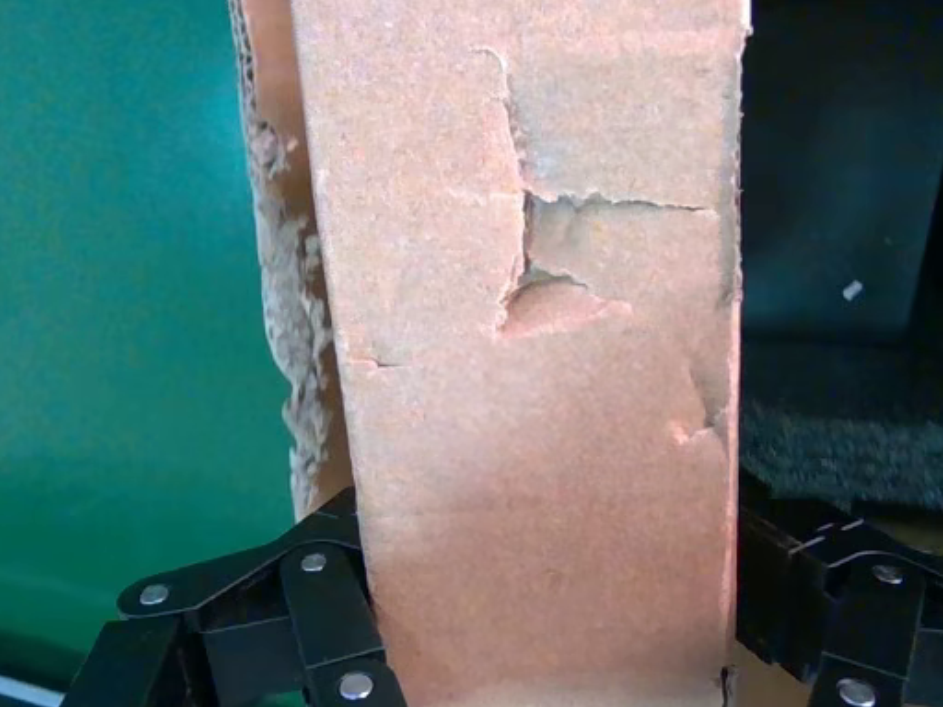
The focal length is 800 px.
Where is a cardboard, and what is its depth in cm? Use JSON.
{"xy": [522, 109], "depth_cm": 9.9}
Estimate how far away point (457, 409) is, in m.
0.11
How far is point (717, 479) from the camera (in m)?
0.11
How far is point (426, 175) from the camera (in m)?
0.10
